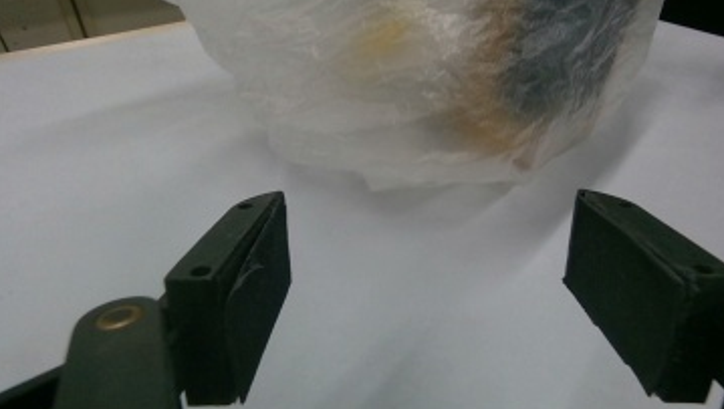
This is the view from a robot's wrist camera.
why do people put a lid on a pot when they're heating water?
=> the lid traps heat and steam, so the water boils faster.
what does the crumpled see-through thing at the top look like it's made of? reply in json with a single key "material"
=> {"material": "thin plastic"}
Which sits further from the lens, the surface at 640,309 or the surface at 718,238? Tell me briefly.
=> Probably the surface at 718,238.
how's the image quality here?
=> it's a bit soft and grainy, with dull lighting and faint shadows on the white surface.
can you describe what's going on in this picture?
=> a robot gripper with two dark jaws held open is over a plain white surface. just beyond the jaws is a crumpled, see-through plastic bag with something yellowish, orange-brown and dark inside, though the contents are hard to make out. nothing is being held between the jaws.
